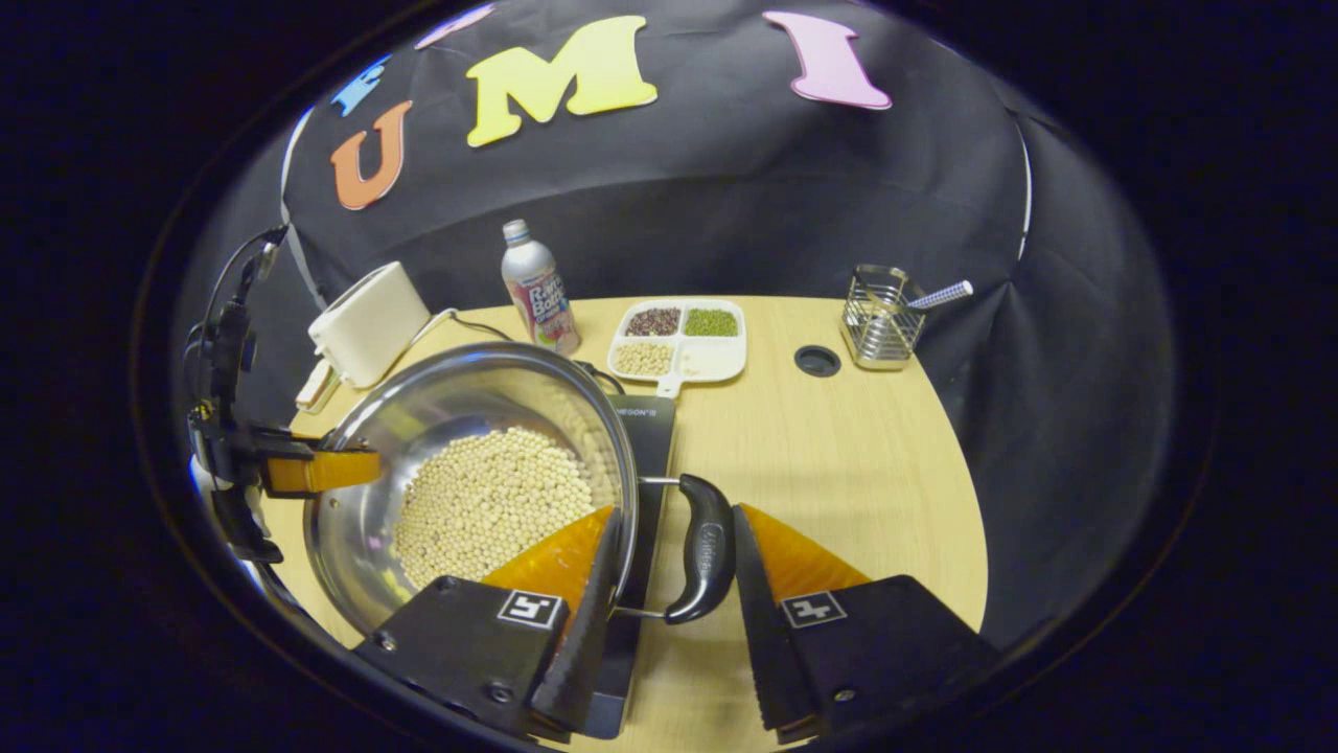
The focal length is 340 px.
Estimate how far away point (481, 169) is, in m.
0.418
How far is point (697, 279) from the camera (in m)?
0.575
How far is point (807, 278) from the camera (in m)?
0.535
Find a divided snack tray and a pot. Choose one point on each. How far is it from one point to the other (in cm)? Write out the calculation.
Divided snack tray: pixel (708, 357), depth ≈ 36.4 cm
Pot: pixel (485, 388), depth ≈ 22.5 cm
Offset in the image plane ≈ 18.1 cm
Depth offset = 36.4 - 22.5 = 13.9 cm
Straight-line distance = sqrt(offset in the image plane^2 + depth offset^2) = sqrt(18.1^2 + 13.9^2) = 22.8 cm
